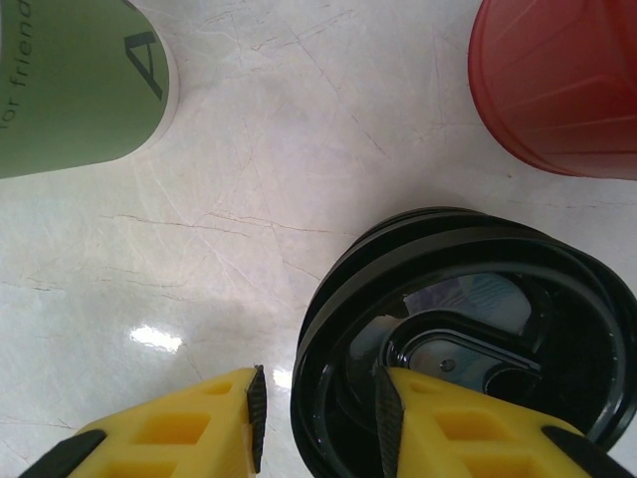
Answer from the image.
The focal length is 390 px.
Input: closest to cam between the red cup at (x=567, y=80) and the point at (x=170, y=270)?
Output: the red cup at (x=567, y=80)
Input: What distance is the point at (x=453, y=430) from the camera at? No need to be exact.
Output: 7 centimeters
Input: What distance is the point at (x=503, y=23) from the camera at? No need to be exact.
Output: 11 centimeters
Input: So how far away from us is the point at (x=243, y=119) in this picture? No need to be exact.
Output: 17 centimeters
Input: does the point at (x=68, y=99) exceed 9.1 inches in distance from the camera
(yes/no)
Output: no
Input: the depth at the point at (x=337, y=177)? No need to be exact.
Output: 16 centimeters
